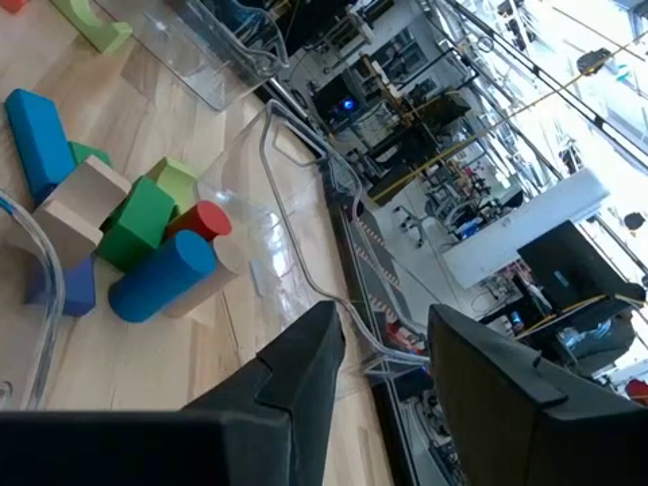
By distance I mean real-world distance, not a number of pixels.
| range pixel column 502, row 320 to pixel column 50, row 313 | 138.6 inches. |
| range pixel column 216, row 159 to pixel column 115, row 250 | 7.9 inches. |
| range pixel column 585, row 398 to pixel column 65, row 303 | 9.6 inches. |
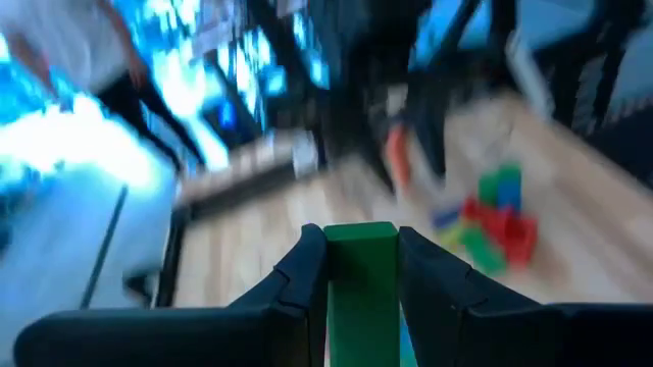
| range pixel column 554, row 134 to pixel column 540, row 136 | 0.8 inches. |
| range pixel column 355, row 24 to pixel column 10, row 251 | 145.0 inches. |
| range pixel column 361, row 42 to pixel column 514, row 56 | 19.3 inches. |
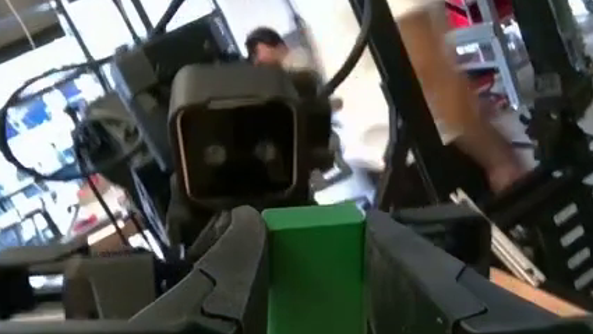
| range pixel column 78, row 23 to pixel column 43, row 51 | 15.3 inches. |
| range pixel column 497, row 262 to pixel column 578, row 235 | 7.7 inches. |
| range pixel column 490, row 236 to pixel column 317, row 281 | 4.0 inches. |
